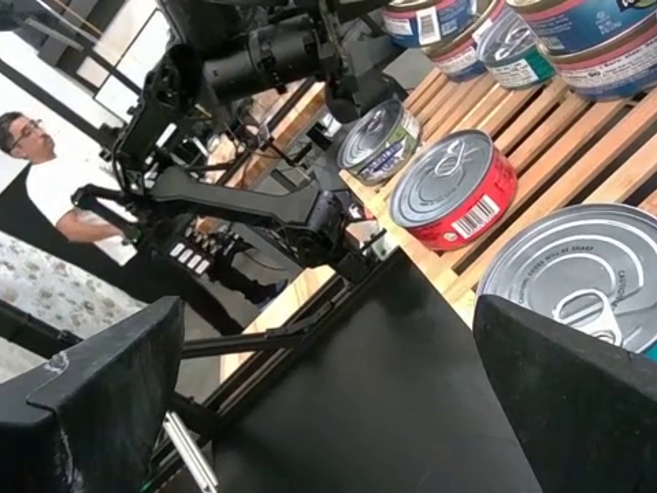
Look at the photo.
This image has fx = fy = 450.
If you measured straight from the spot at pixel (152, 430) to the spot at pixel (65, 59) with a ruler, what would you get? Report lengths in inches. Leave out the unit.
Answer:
210.1
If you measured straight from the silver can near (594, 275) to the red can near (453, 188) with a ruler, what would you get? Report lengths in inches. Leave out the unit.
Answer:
4.8
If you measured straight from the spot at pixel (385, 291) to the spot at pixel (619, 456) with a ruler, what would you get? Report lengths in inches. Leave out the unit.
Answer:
22.4
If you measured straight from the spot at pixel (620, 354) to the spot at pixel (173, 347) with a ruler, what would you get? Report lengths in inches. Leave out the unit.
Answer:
3.3
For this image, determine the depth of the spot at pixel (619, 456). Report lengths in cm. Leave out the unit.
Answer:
7.0
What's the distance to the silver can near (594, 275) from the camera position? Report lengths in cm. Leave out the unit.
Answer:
19.5
